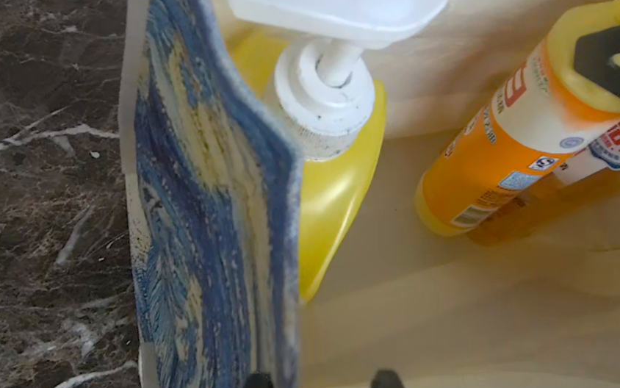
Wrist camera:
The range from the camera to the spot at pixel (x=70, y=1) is 40 centimeters.
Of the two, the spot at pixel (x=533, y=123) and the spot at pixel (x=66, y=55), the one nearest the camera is the spot at pixel (x=533, y=123).
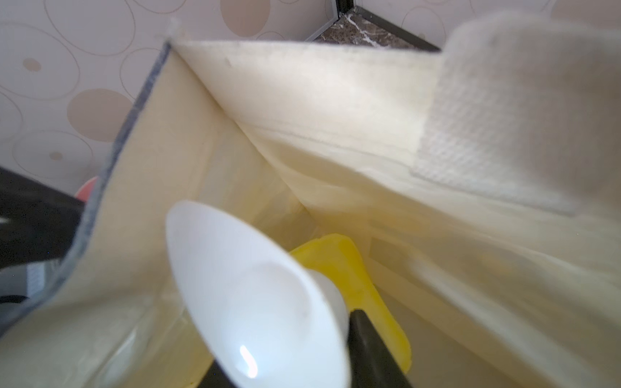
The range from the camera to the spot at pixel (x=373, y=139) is 8 centimeters.
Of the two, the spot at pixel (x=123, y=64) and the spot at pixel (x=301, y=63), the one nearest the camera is the spot at pixel (x=301, y=63).
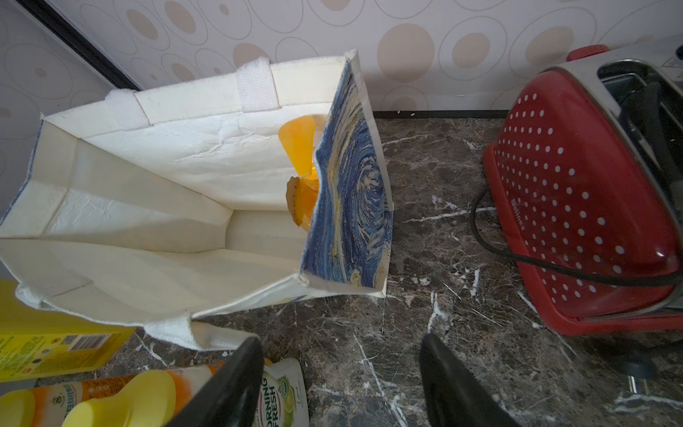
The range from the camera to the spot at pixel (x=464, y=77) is 45 centimeters.
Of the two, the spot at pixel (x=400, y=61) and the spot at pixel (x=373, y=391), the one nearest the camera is the spot at pixel (x=373, y=391).
